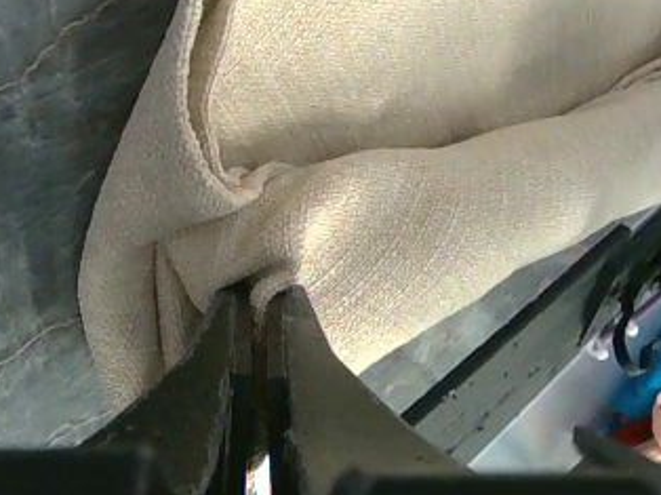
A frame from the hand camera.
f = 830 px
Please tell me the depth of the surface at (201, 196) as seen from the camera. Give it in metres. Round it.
0.13
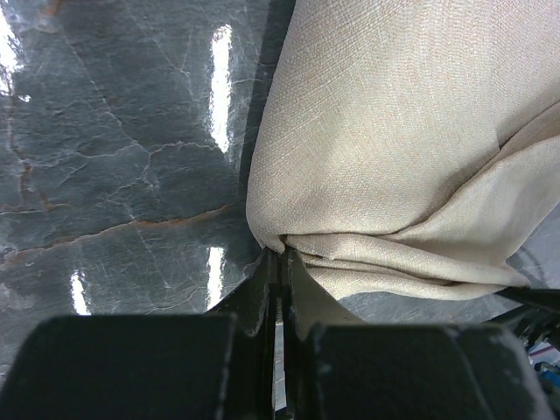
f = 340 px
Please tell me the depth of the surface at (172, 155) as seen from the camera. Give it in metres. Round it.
0.11
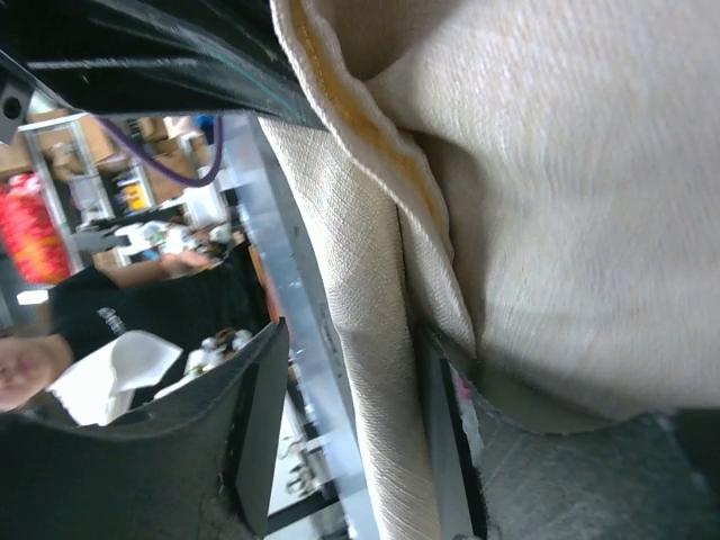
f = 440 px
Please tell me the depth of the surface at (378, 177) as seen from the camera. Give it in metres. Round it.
0.10
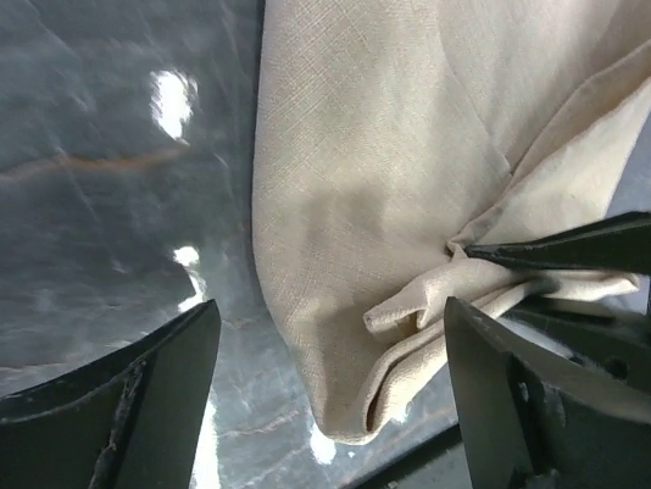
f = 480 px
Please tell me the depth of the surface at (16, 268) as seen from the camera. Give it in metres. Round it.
0.13
